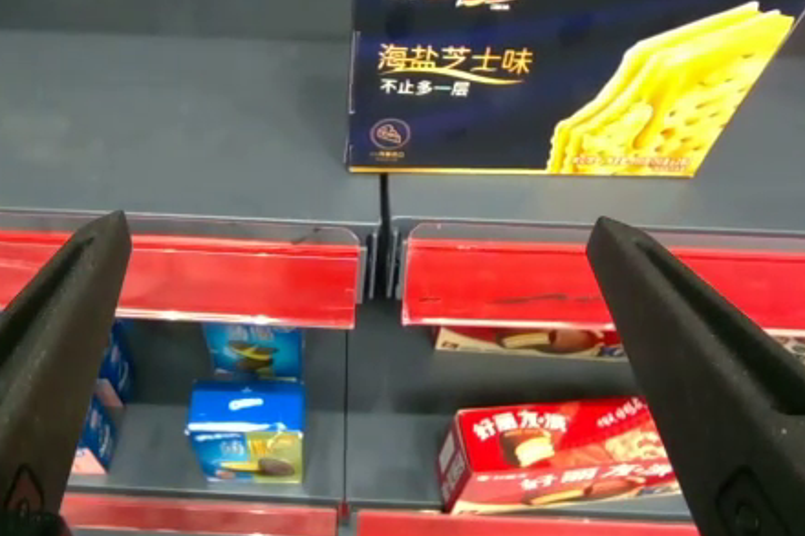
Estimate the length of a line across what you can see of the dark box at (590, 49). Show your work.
Physical size: about 15.4 cm
Edges: (355, 49), (778, 49)
Apparent size = 778 - 355 = 423 px
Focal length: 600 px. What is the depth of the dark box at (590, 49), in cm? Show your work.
Distance from the camera = focal length * physical size / apparent size = 600 * 15.4 / 423 = 21.8 cm
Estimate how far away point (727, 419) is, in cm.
8.2
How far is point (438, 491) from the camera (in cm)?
57.4
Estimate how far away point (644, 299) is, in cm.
10.5
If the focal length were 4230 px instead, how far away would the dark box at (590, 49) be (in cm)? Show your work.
Distance from the camera = focal length * physical size / apparent size = 4230 * 15.4 / 423 = 154.0 cm
